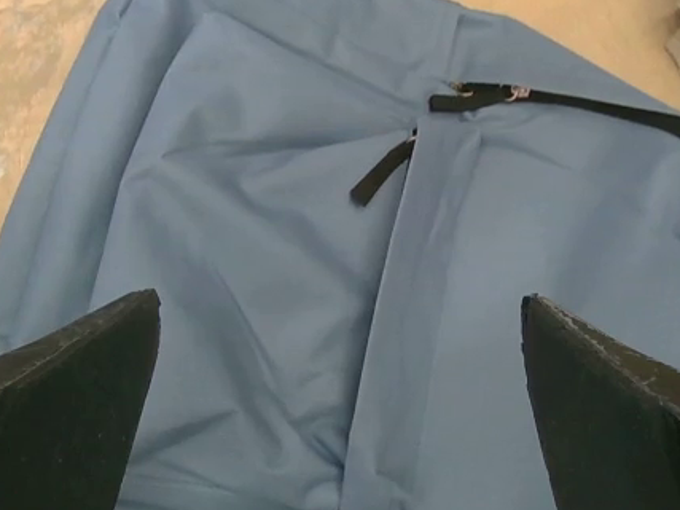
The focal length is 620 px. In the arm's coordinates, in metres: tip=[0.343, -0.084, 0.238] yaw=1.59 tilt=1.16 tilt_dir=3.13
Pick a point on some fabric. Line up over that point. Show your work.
Fabric: at (338, 383)
Going straight down, the gripper lands at: (324, 364)
Error right in the image ≈ 0.008 m
Error up in the image ≈ -0.009 m
Image right, in the arm's axes = (cos(yaw), sin(yaw)) = (cos(1.59), sin(1.59)) = (-0.019, 1.000)
Image up, in the arm's axes = (-sin(yaw), cos(yaw)) = (-1.000, -0.019)
Move = error right × image right + error up × image up = 0.008 × (-0.019, 1.000) + (-0.009) × (-1.000, -0.019) = (0.009, 0.008) m
New position = tip + move = (0.343, -0.084) + (0.009, 0.008) = (0.352, -0.076) m
Distance to move = √(0.009² + 0.008²) = 0.012 m
Lined up before moving (within 0.02 m)? 0.012 < 0.02, so yes
